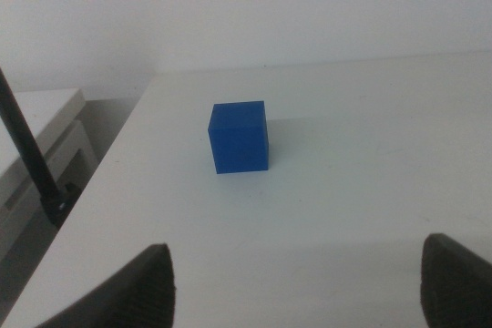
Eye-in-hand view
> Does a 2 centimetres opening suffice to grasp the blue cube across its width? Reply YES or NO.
NO
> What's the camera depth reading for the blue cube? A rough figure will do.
The depth of the blue cube is 37 centimetres.
